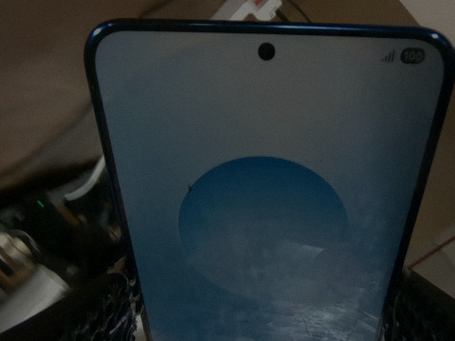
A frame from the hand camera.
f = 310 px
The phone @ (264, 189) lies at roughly 0.078 m from the camera.
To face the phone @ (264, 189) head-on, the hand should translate 0.000 m right and 0.034 m up.
